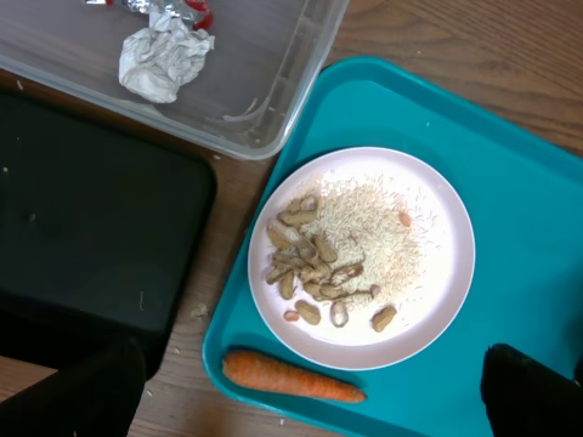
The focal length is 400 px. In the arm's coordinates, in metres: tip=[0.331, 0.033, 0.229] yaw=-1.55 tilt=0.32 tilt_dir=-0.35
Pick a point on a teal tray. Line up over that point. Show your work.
Teal tray: at (573, 231)
Where the gripper would land: (279, 219)
Gap right in the image: about 0.267 m
Gap up in the image: about -0.015 m
Image right, in the arm's axes = (cos(yaw), sin(yaw)) = (cos(-1.55), sin(-1.55)) = (0.021, -1.000)
Image up, in the arm's axes = (-sin(yaw), cos(yaw)) = (1.000, 0.021)
Move = gap right * image right + gap up * image up = 0.267 * (0.021, -1.000) + (-0.015) * (1.000, 0.021) = (-0.009, -0.267) m
Goal = tip + move = (0.331, 0.033) + (-0.009, -0.267) = (0.322, -0.234) m
Distance to move = sqrt((-0.009)^2 + (-0.267)^2) = 0.267 m
Already lined up (within 0.02 m)? 0.267 >= 0.02, so no
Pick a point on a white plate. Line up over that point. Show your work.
White plate: at (360, 350)
Where the gripper would land: (279, 219)
Gap right in the image: about 0.070 m
Gap up in the image: about -0.116 m
Image right, in the arm's axes = (cos(yaw), sin(yaw)) = (cos(-1.55), sin(-1.55)) = (0.021, -1.000)
Image up, in the arm's axes = (-sin(yaw), cos(yaw)) = (1.000, 0.021)
Move = gap right * image right + gap up * image up = 0.070 * (0.021, -1.000) + (-0.116) * (1.000, 0.021) = (-0.115, -0.072) m
Goal = tip + move = (0.331, 0.033) + (-0.115, -0.072) = (0.216, -0.039) m
Distance to move = sqrt((-0.115)^2 + (-0.072)^2) = 0.136 m
Already lined up (within 0.02 m)? 0.136 >= 0.02, so no
